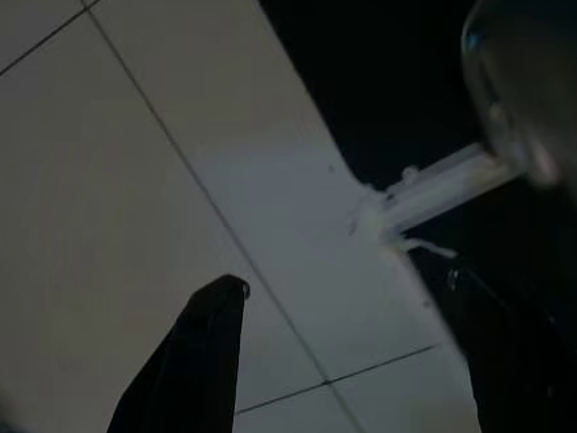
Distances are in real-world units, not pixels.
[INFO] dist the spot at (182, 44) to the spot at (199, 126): 88 mm
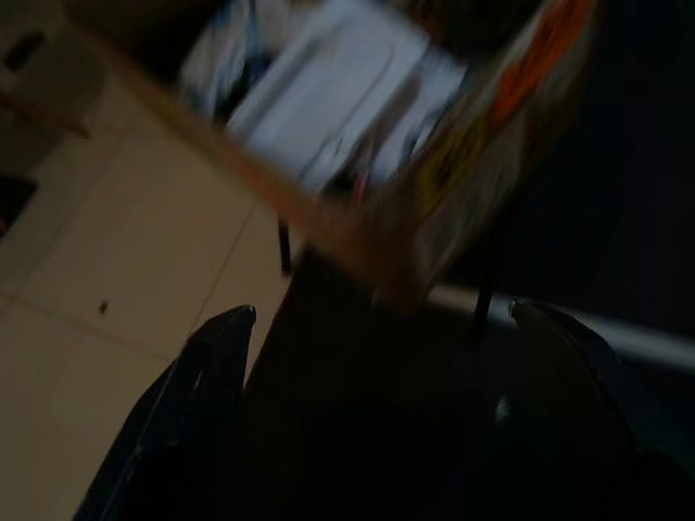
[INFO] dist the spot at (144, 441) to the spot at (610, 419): 73 mm
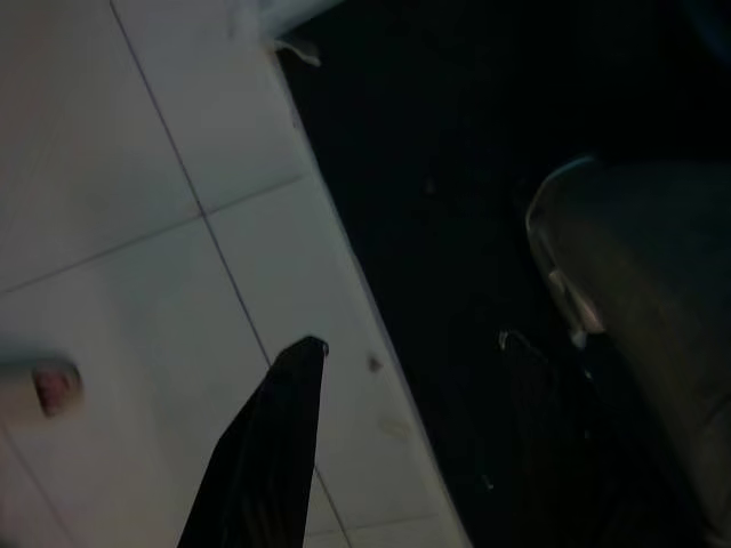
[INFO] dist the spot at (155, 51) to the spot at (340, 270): 357 mm
